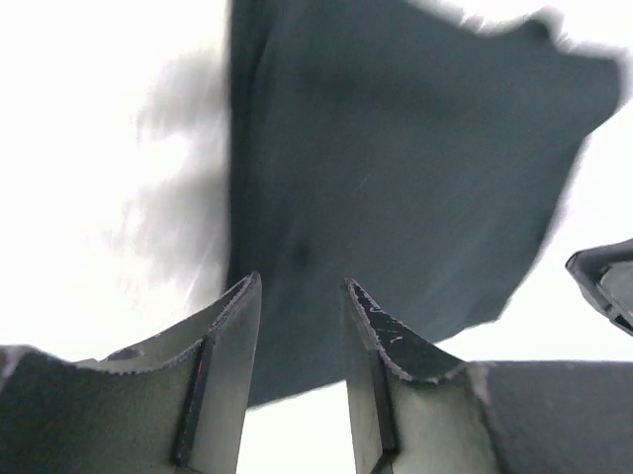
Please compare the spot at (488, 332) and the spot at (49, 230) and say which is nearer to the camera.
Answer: I'd say the spot at (49, 230).
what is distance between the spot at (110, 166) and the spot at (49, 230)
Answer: That's roughly 3.3 cm.
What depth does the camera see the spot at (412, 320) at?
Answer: Looks like 27.6 cm.
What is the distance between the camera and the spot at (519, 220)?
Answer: I'd estimate 29.1 cm.
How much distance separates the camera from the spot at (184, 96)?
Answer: I'd say 15.1 cm.
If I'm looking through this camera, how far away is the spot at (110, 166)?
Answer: Looks like 14.6 cm.
